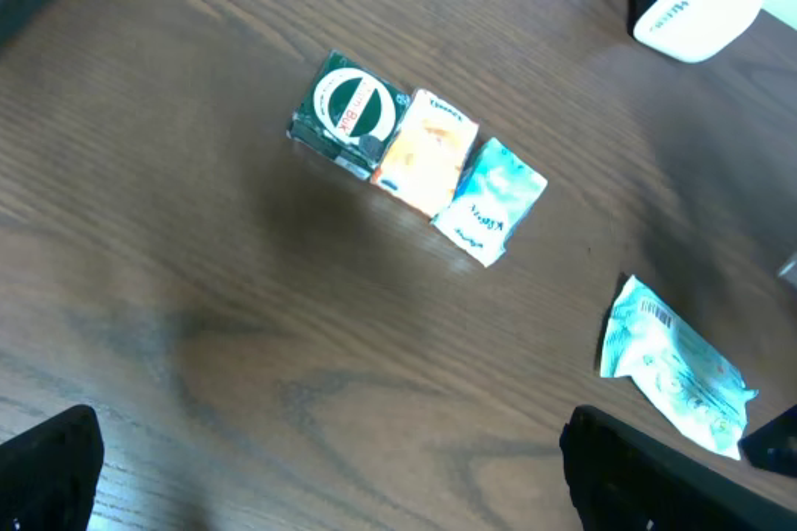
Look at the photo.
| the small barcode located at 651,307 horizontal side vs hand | right |
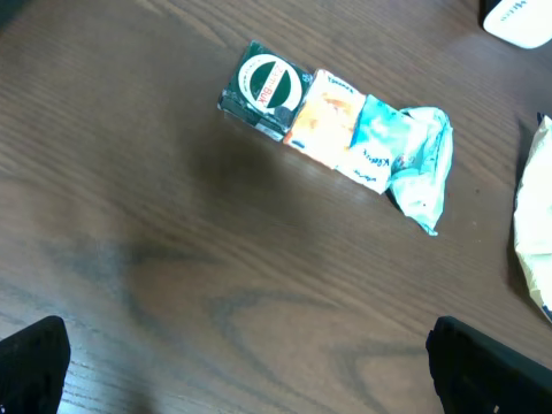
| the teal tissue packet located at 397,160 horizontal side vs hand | right |
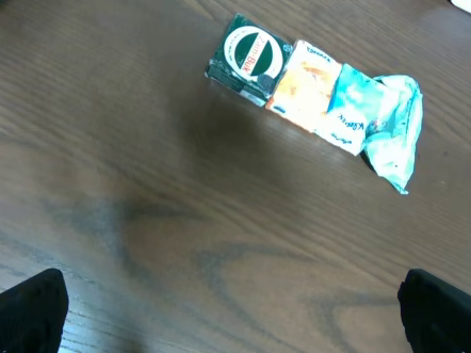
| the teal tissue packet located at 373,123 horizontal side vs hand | right |
